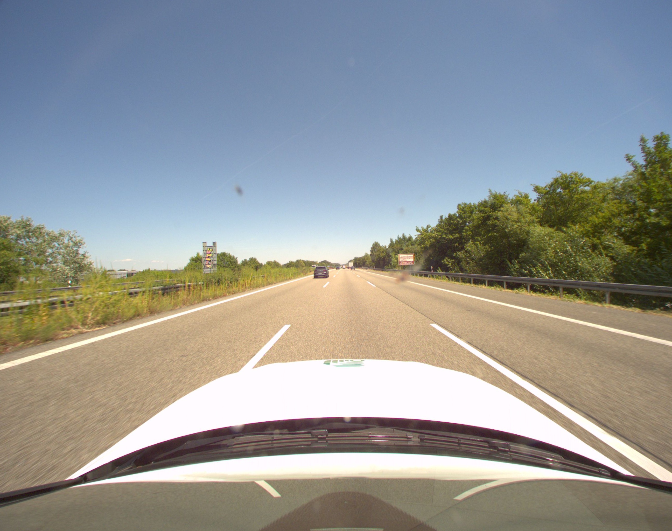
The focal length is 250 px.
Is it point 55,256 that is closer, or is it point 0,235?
point 0,235

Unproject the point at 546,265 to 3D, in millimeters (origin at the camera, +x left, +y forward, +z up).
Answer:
(-13048, 15947, -101)

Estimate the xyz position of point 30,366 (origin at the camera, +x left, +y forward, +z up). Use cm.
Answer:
(493, 400, -160)

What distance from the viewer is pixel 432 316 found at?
731 centimetres

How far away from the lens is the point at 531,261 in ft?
56.5

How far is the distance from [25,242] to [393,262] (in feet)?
202

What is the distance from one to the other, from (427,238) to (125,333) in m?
34.6

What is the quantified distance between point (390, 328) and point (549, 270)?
15.4 m

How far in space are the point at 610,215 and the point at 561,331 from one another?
15369 mm

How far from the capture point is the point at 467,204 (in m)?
33.4

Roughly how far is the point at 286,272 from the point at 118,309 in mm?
23809

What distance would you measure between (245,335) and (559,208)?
989 inches

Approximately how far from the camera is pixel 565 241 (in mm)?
17990

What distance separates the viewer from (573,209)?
1773 centimetres

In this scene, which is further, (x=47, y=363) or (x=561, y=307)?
(x=561, y=307)

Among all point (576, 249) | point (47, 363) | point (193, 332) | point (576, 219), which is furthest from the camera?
point (576, 219)

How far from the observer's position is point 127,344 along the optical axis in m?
5.07

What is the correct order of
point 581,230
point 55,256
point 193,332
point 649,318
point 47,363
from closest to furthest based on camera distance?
point 47,363, point 193,332, point 649,318, point 581,230, point 55,256

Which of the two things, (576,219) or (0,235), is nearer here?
(576,219)

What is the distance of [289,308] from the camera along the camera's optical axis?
9.14m

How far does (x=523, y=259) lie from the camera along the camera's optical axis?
17.7m

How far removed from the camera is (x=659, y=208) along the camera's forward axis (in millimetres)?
11167

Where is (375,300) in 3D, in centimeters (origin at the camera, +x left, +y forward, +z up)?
(-152, 1093, -156)
